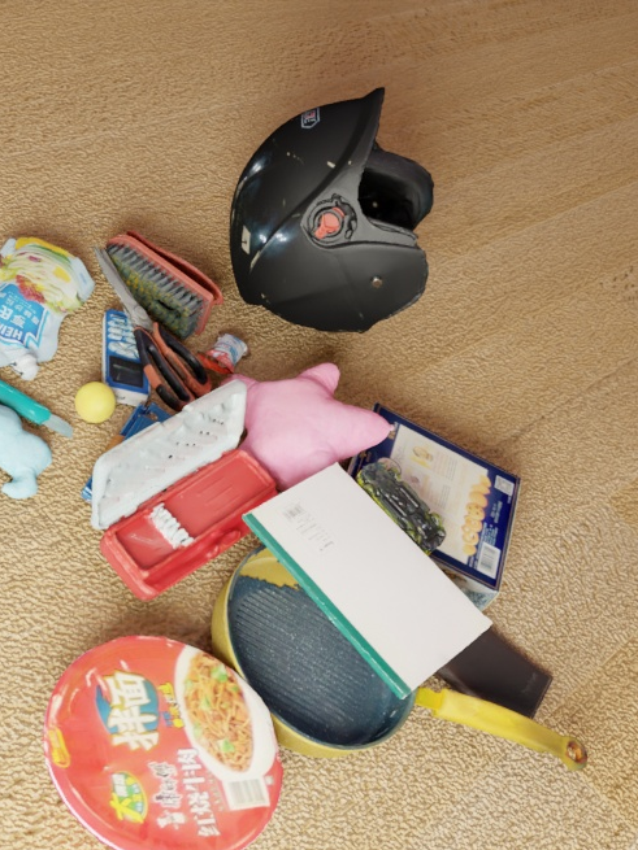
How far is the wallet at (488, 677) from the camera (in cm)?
113.5
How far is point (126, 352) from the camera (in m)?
1.235
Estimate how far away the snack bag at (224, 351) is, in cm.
129.0
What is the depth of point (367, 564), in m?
1.064
